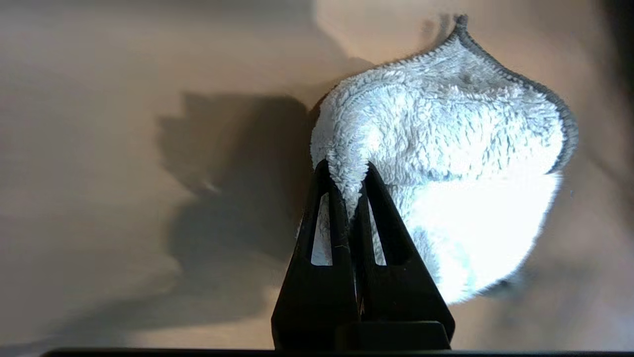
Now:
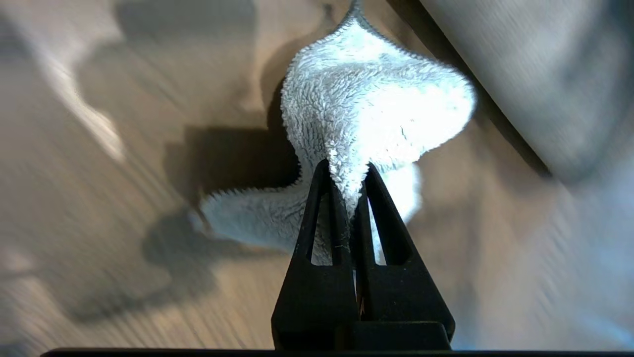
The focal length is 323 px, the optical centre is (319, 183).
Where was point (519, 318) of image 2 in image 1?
out of view
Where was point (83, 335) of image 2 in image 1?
[202, 316]
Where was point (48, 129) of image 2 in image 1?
[255, 94]
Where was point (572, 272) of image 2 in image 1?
out of view
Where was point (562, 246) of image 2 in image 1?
out of view
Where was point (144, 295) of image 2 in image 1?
[270, 288]
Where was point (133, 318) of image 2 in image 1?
[252, 309]
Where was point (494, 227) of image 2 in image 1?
[609, 292]
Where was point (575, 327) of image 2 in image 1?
out of view
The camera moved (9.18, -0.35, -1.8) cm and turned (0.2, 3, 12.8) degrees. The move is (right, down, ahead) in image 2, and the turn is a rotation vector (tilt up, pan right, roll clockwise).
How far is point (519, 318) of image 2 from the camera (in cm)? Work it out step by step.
Match in image 1: out of view, so can't triangulate
Depth by eye ≈ 43.1 cm
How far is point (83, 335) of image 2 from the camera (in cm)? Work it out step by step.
Match in image 1: (202, 316)
Lens distortion: small
Corrected for the turn = (202, 316) rotated by (-0.2, -3, -12.8) degrees = (216, 345)
Shift in x = 216 - 83 = 133 px
Pixels from centre = 216 - 319 = -103 px
Depth = (focal length · move right - pixels from centre · move ahead) / shift = (323 · 9.18 - (-103) · (-1.8)) / 133 = (2965.14 - 185.4) / 133 = 2779.74 / 133 = 20.9 cm
